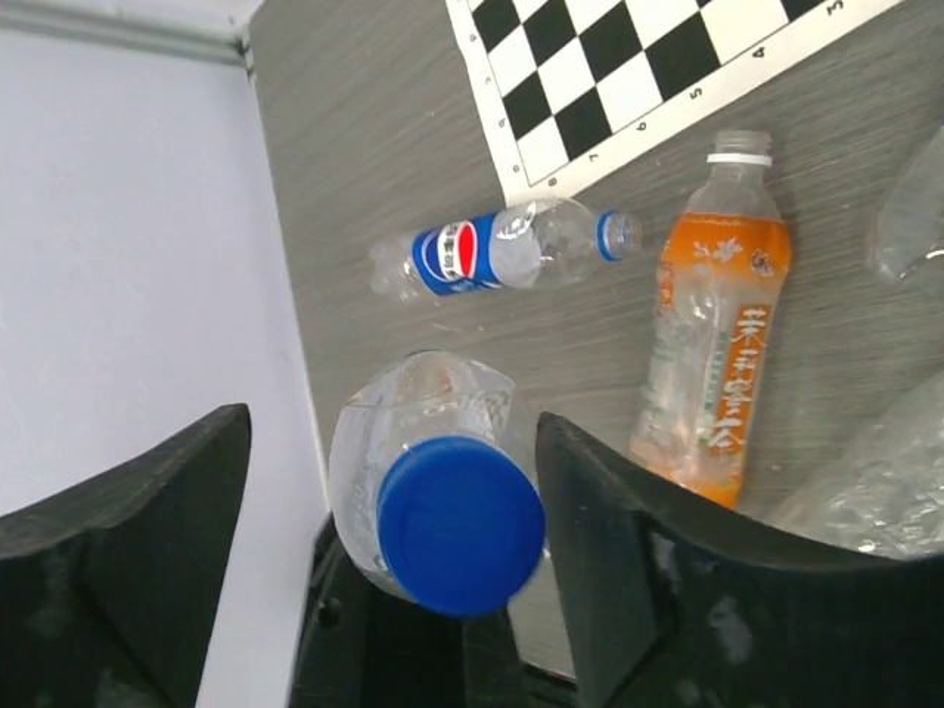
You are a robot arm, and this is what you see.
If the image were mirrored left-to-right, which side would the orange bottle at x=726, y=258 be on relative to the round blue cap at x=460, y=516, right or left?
Left

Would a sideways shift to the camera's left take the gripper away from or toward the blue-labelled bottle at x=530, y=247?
Away from

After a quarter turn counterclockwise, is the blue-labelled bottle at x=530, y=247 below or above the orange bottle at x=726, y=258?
Below

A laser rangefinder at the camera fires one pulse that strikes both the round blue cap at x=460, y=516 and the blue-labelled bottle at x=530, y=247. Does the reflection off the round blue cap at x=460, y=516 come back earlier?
Yes

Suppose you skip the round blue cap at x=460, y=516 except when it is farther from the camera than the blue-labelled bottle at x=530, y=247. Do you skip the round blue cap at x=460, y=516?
Yes

